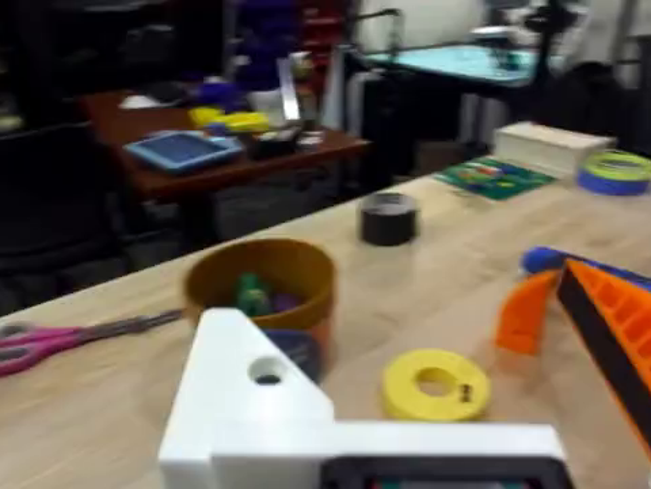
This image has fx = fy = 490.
### i need the depth for the spot at (560, 314)
A. 20.8 inches
B. 42.5 inches
C. 86.6 inches
A. 20.8 inches

### Which has the larger depth value, the spot at (357, 49) or the spot at (544, 242)?
A. the spot at (544, 242)
B. the spot at (357, 49)
B. the spot at (357, 49)

### From where the camera sits, does the spot at (354, 110) lie nearer than the spot at (130, 376)?
A. No
B. Yes
A. No

### Find the depth of the spot at (517, 262).
A. 11.3 inches
B. 24.9 inches
C. 7.7 inches
D. 16.8 inches
B. 24.9 inches

### At what distance from the camera does the spot at (293, 93) appear?
A. 66.5 inches
B. 106.1 inches
A. 66.5 inches

